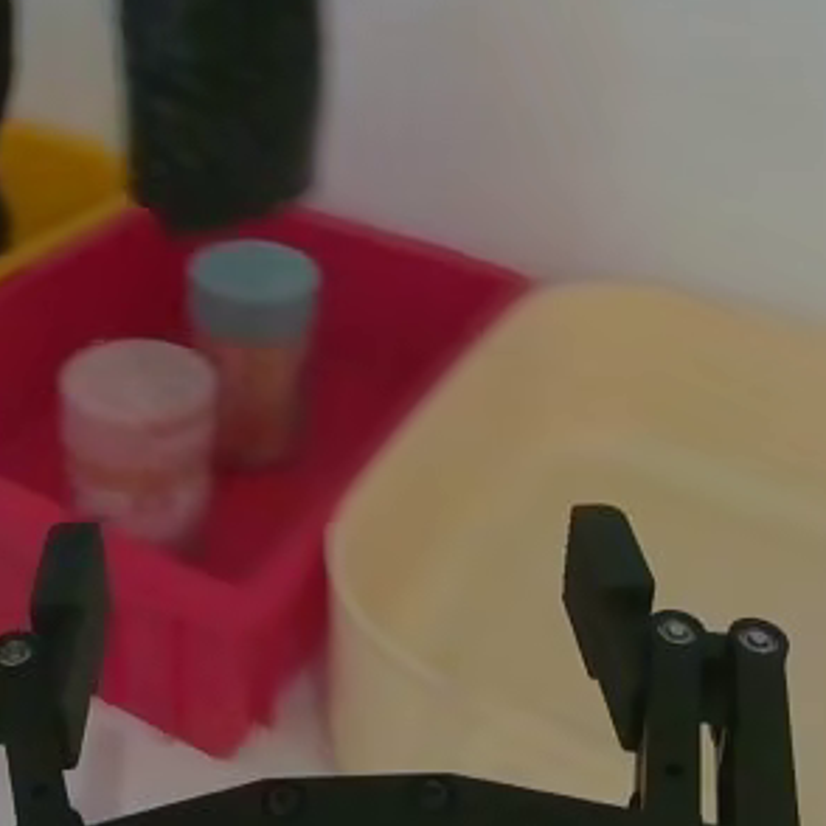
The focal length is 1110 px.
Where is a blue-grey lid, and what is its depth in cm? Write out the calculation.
Location: (257, 290)
Edges: (192, 292), (318, 292)
Size in pixels = 318 - 192 = 126 px
Real size ~ 4.8 cm
Distance from the camera = focal length * real size / size in pixels = 1110 * 4.8 / 126 = 42.3 cm
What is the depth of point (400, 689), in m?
0.269
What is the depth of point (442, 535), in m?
0.407
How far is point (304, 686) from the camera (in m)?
0.345
